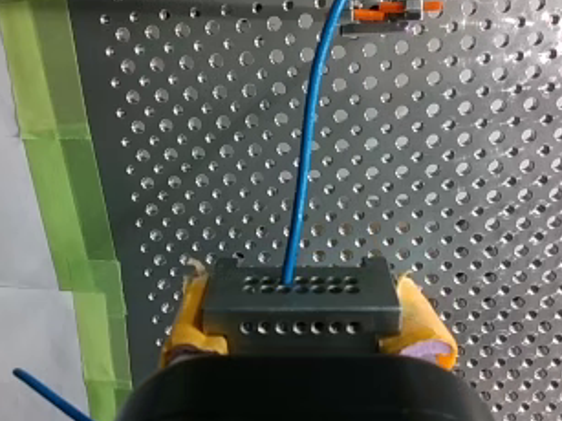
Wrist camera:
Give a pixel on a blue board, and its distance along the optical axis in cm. I can't find the blue board in this picture.
Is point x=421, y=134 less than 20 centimeters from the camera? (yes/no) No
Work out how far point x=277, y=202 is from point x=357, y=63. (in cm) roughly 10.9 centimeters
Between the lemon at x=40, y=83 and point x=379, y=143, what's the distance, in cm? The camera can't see the lemon from here.
